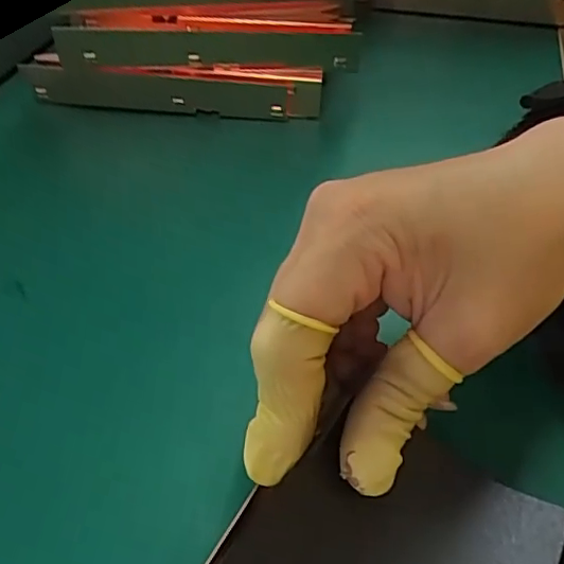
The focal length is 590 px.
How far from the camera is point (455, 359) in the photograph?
16.0 cm

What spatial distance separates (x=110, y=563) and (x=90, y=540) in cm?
2.6

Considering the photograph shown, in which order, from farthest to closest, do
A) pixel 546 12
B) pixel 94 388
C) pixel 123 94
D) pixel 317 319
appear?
pixel 94 388 > pixel 546 12 > pixel 123 94 > pixel 317 319

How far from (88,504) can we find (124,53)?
376 millimetres

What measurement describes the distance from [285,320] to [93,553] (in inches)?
17.98

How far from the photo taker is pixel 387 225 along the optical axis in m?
0.15

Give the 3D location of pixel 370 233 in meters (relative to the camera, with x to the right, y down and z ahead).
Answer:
(0.022, -0.012, 0.148)

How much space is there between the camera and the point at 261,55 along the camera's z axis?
33.0 cm

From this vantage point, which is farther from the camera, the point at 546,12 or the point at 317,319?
the point at 546,12

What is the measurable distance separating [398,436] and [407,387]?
14mm

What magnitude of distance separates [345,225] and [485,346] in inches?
1.99

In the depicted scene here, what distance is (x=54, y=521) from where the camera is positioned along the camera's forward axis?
0.51m

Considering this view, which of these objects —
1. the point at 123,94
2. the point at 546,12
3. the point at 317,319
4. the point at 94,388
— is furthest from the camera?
the point at 94,388

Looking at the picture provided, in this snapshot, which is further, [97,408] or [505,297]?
[97,408]

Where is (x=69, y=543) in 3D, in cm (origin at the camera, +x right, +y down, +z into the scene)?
(-18.2, 22.3, 50.7)

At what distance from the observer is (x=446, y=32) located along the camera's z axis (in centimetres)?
45.7

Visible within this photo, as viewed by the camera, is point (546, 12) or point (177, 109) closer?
point (177, 109)

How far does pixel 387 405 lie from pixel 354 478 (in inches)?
0.88

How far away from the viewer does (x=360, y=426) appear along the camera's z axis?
0.17 metres

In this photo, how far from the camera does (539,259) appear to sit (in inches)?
6.16

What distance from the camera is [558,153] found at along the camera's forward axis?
0.570ft

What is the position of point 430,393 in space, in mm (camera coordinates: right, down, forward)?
(42, 31, 165)

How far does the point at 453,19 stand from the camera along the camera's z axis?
45.1 centimetres
